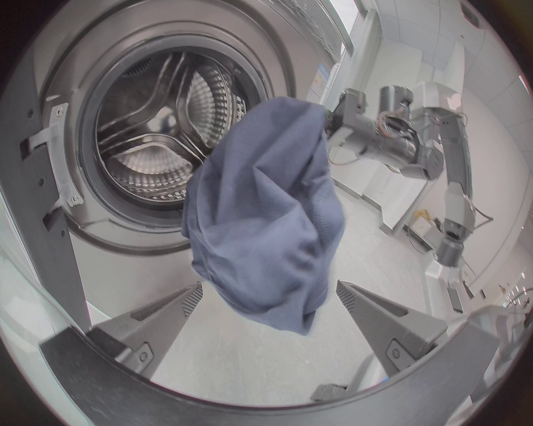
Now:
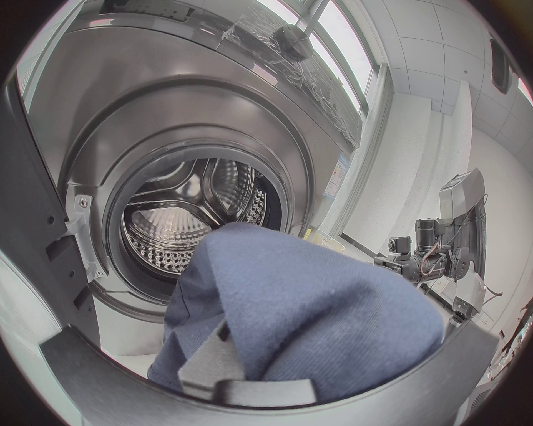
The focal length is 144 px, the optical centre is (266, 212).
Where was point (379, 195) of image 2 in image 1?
hidden
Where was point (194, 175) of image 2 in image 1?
[167, 108]
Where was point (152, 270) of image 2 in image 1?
[133, 197]
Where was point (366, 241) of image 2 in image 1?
[351, 183]
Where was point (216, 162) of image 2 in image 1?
[190, 89]
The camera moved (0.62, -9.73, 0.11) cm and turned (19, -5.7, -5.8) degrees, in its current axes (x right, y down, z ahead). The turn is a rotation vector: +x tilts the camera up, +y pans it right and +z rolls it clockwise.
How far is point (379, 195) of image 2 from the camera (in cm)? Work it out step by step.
Same point in image 1: hidden, so can't triangulate
Depth ≈ 184.1 cm
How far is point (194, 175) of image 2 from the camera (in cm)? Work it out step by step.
Same point in image 1: (167, 108)
Lens distortion: too large to triangulate
Depth ≈ 40.7 cm
